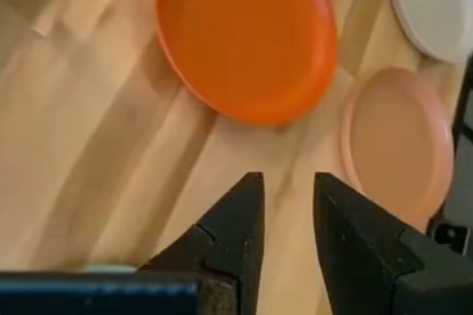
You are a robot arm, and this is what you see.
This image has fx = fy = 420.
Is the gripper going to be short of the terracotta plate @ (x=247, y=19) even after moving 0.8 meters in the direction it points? Nope
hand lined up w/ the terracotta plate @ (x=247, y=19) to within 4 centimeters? Yep
